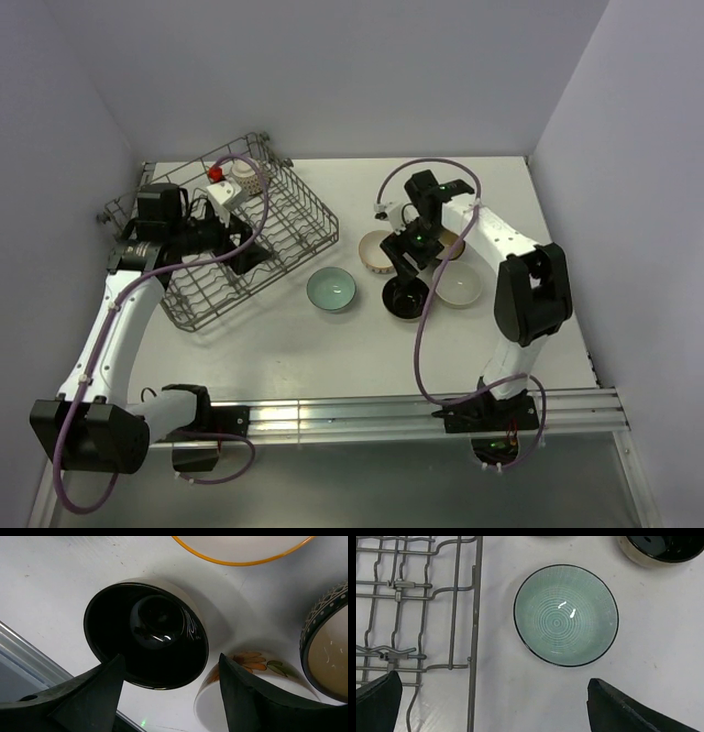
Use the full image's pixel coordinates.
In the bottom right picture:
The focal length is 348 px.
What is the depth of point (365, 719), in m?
0.115
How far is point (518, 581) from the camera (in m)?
0.430
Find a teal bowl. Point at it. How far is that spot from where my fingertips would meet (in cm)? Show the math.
Where the fingertips would meet: pixel (493, 685), depth: about 14.9 cm
Teal bowl: pixel (566, 615), depth: about 40.5 cm
Ahead = object depth - fingertip depth = 40.5 - 14.9 = 25.6 cm
Right of the fingertips: about 7.5 cm
Down from the fingertips: about -5.1 cm
Distance = sqrt(ahead^2 + right^2 + down^2) = sqrt(25.6^2 + 7.5^2 + (-5.1)^2) = 27.2 cm
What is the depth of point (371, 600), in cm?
40.3
